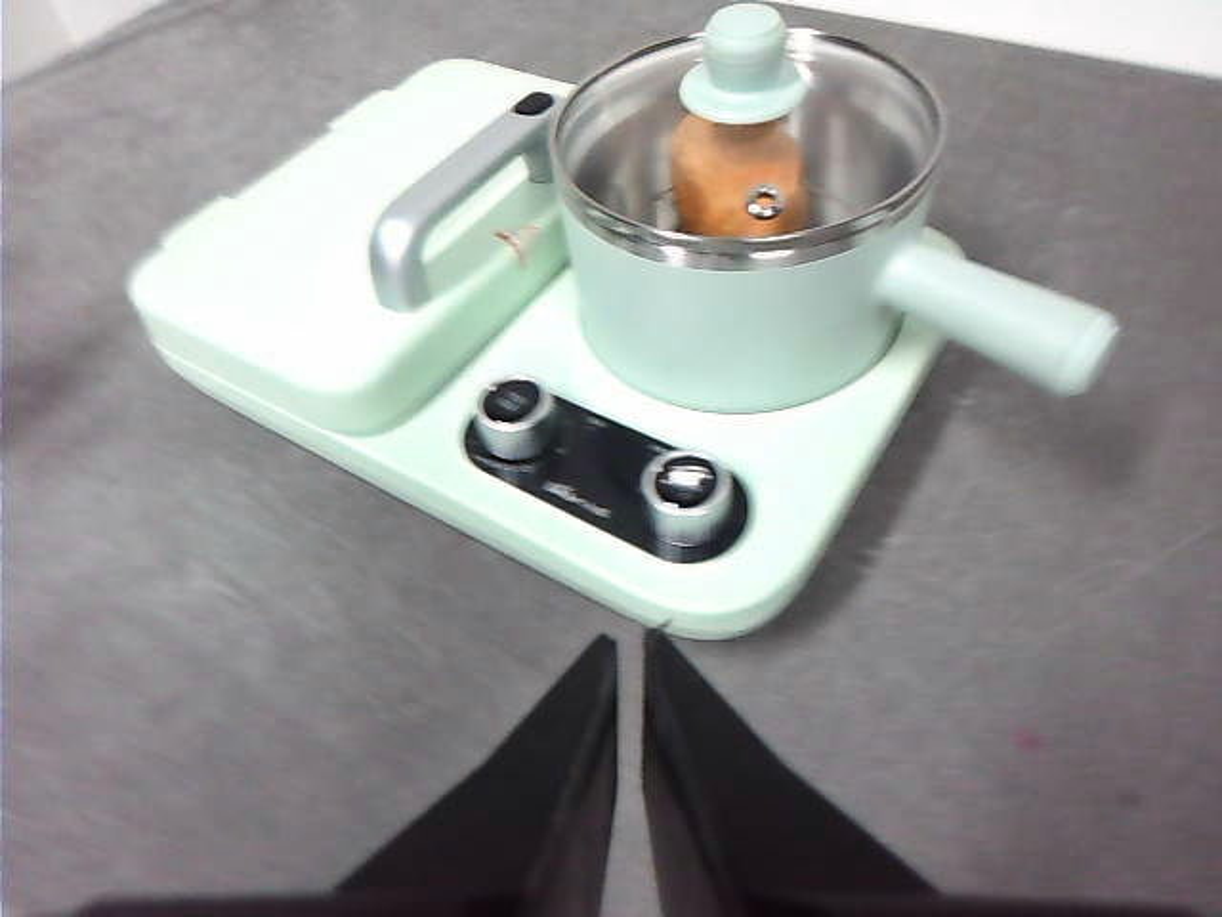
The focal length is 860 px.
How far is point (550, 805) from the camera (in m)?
0.08
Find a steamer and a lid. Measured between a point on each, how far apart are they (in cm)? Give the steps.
Steamer: pixel (726, 325), depth ≈ 33.8 cm
Lid: pixel (745, 86), depth ≈ 33.4 cm
Difference in the image plane ≈ 9.2 cm
Depth difference = 33.8 − 33.4 = 0.4 cm
Distance = √(difference in the image plane² + depth difference²) = √(9.2² + 0.4²) = 9.2 cm
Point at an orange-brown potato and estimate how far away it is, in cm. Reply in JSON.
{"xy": [724, 182], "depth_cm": 35.1}
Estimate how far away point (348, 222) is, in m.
0.43
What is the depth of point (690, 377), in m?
0.37
